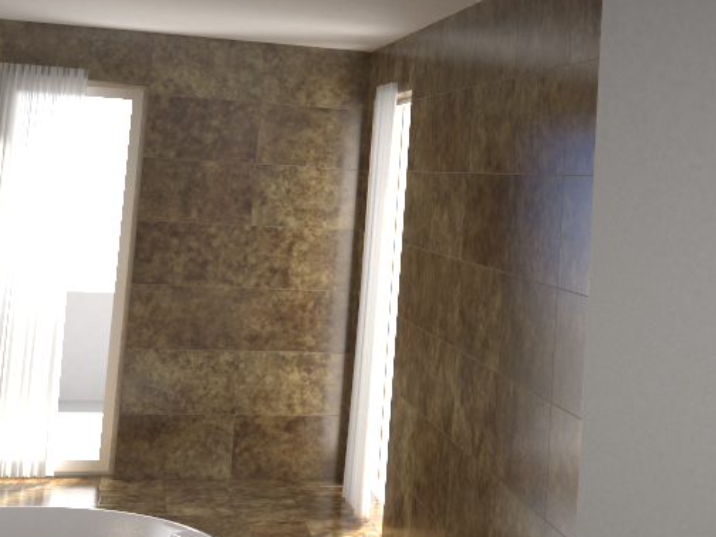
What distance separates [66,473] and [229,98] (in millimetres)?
2260

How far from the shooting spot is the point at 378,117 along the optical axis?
267 inches

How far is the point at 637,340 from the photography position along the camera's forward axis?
372 cm

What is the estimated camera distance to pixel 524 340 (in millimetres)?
4252

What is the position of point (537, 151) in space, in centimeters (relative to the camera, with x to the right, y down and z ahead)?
(61, -40, 418)

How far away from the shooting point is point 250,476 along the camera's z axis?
24.4ft

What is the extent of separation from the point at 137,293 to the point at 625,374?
406 cm

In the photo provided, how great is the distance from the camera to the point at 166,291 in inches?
286

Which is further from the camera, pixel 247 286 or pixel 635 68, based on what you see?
pixel 247 286

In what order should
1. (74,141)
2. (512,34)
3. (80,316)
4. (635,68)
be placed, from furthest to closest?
1. (80,316)
2. (74,141)
3. (512,34)
4. (635,68)

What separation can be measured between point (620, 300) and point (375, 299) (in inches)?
117

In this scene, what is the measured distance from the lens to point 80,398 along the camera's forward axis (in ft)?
32.1

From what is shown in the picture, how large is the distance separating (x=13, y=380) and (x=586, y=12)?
175 inches

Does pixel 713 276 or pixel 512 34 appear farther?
pixel 512 34

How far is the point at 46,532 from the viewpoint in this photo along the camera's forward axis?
230 inches

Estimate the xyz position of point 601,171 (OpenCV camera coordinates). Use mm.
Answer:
(731, -287, 3655)

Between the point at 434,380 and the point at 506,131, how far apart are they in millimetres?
1354

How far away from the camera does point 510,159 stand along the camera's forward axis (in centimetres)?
448

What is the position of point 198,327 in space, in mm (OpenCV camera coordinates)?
(-895, 311, 7310)

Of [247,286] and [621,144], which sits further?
[247,286]

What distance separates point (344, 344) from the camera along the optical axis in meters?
7.47

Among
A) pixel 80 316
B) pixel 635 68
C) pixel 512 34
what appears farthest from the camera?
pixel 80 316

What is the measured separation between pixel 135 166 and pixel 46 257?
0.69 metres
